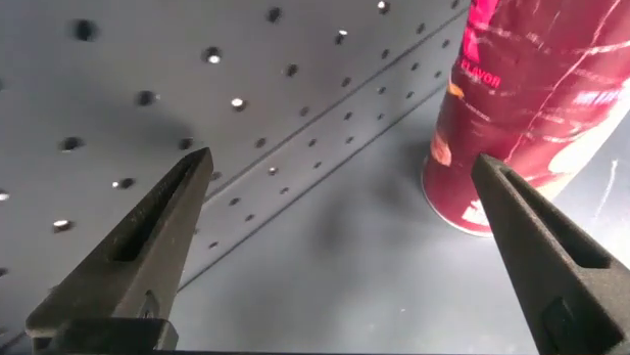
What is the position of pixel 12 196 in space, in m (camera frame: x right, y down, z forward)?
(-0.086, 0.006, 0.095)

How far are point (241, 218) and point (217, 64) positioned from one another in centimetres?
8.6

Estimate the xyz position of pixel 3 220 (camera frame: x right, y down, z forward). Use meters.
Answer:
(-0.091, 0.013, 0.098)

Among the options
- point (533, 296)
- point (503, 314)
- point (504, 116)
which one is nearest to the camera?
point (533, 296)

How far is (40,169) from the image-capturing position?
0.10 meters

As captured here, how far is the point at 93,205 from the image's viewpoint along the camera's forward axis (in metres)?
0.11

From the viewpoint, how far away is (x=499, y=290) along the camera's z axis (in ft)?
0.52

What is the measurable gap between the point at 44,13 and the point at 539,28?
4.79 inches

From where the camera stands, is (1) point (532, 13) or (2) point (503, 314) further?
(2) point (503, 314)

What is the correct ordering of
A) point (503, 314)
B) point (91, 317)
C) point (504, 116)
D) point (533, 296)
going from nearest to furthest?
point (91, 317)
point (533, 296)
point (504, 116)
point (503, 314)

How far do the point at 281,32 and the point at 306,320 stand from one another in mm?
129

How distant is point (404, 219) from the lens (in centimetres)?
18.1

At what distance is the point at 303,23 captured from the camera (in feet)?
0.39

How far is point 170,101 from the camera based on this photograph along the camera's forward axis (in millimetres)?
106

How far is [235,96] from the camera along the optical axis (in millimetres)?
121

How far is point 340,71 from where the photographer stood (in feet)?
0.48

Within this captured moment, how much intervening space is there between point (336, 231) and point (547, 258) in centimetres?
11.2

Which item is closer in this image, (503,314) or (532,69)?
(532,69)

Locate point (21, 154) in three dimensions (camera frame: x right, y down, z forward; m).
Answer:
(-0.078, -0.006, 0.089)

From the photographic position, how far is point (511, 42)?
98 mm

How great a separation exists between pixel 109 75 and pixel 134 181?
41 millimetres

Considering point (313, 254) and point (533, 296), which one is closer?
point (533, 296)

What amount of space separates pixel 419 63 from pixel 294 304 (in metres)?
0.14
